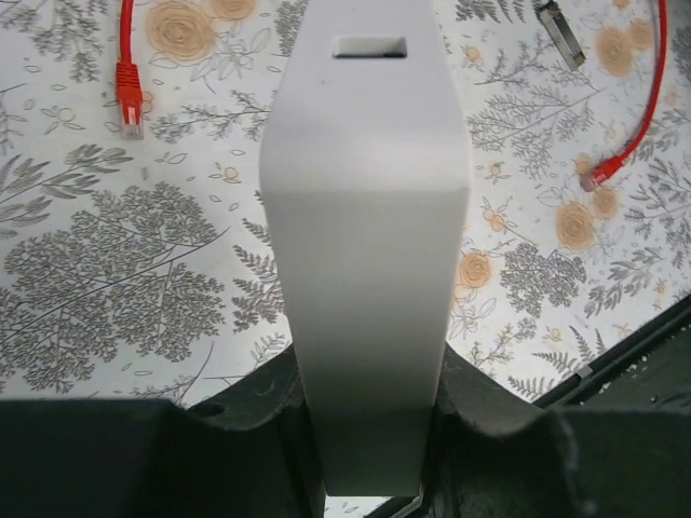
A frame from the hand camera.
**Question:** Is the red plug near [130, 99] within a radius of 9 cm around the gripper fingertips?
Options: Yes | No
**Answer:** No

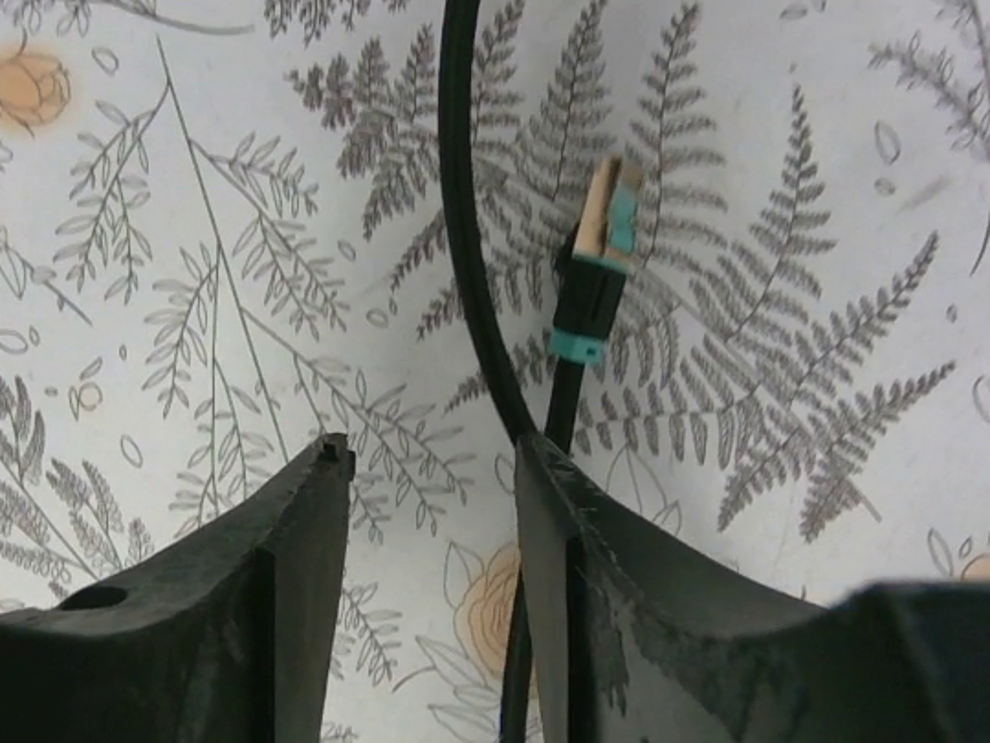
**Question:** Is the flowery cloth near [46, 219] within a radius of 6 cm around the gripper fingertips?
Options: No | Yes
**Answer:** No

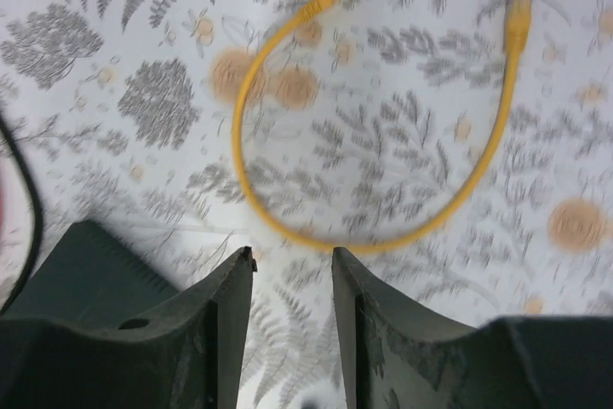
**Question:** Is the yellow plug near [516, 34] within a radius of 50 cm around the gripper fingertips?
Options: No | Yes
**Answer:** Yes

